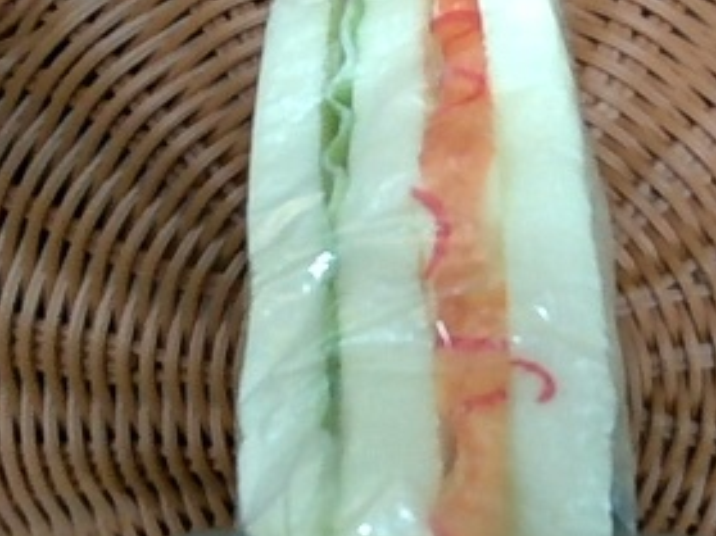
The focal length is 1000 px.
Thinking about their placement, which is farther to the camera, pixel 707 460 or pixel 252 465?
pixel 707 460

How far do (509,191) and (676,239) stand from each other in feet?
0.250

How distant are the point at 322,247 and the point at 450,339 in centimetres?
2.2

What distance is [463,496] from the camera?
11.9 centimetres

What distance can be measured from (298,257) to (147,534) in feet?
0.363

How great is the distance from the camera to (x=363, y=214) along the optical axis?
13.3cm

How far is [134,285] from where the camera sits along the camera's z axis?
21.3cm

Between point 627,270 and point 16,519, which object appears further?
point 16,519

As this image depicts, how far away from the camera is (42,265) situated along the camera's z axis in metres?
0.214

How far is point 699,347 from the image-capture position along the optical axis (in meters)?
0.196

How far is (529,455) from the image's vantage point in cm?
11.9

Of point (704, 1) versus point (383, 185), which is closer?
point (383, 185)

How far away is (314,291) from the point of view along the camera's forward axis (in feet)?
0.435

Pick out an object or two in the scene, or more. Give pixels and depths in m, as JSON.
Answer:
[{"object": "sandwich", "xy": [427, 314], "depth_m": 0.126}]

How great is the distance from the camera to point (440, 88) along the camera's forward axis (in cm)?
13.6

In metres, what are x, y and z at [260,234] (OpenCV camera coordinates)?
(-0.013, -0.005, 0.140)

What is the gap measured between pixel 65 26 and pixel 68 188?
0.032 meters

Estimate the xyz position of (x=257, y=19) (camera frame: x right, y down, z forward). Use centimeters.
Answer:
(-1.9, -4.9, 19.6)
